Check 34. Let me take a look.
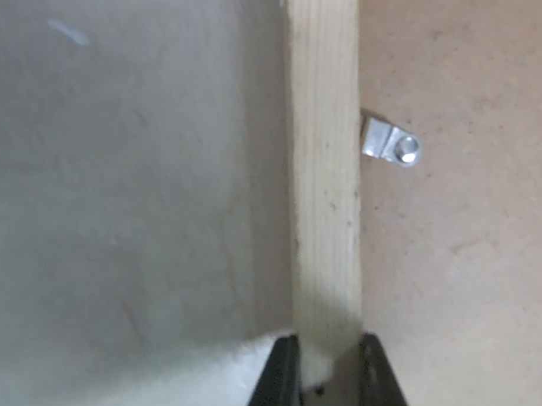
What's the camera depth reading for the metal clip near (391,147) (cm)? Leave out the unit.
9.5
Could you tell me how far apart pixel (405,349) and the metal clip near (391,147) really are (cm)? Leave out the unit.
5.5
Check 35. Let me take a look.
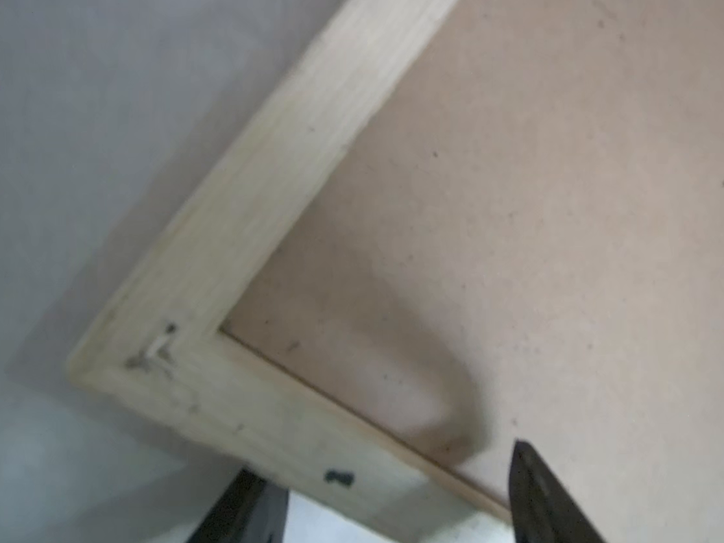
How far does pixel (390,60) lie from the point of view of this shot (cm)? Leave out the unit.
7.7
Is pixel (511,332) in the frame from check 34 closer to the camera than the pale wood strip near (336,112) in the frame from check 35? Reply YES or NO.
NO.
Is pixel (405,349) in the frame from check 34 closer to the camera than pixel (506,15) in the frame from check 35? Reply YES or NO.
NO.
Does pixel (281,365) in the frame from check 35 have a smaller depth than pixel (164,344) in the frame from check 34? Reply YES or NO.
YES.
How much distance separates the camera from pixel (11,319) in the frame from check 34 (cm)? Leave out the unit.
11.3
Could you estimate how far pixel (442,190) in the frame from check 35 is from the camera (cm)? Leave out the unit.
9.2
